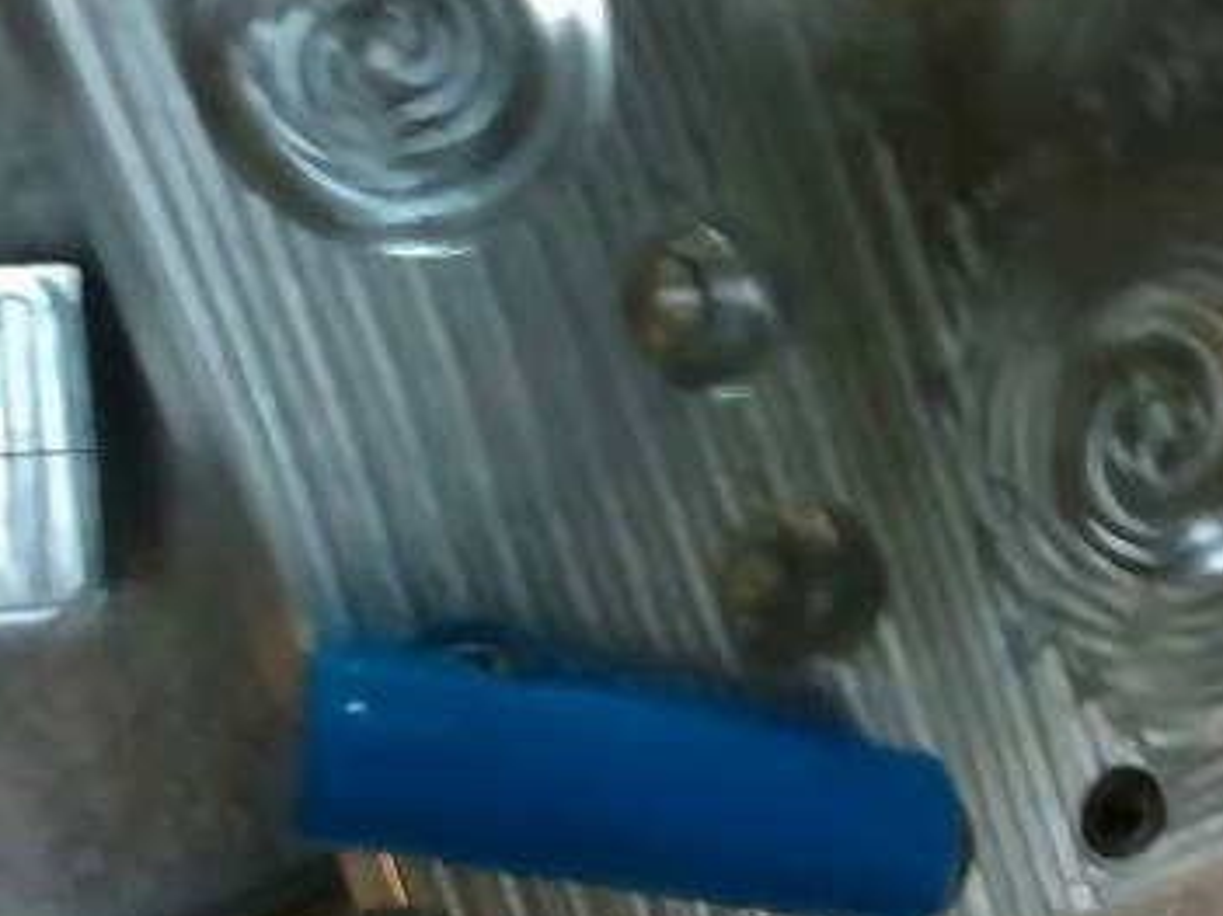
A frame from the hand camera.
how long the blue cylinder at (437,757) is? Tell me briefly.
7 cm.
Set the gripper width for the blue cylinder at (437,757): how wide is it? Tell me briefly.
Maybe 2 cm.
